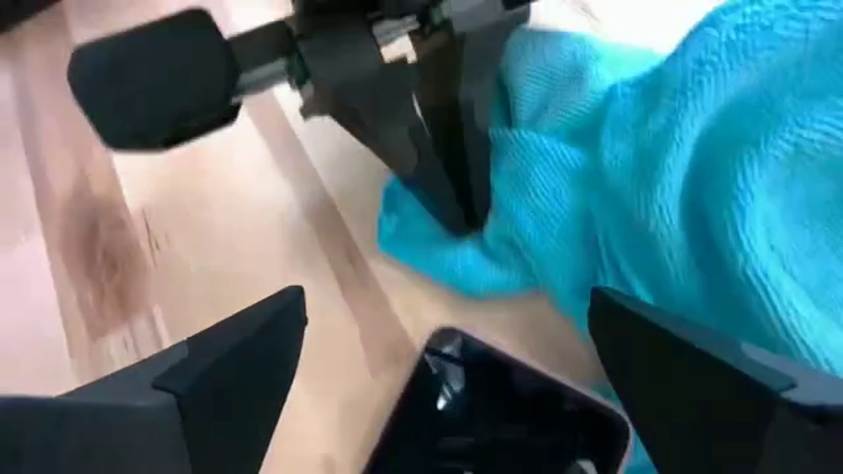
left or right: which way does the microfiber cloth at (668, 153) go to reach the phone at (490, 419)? Left
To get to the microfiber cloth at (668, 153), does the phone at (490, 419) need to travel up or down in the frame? Up
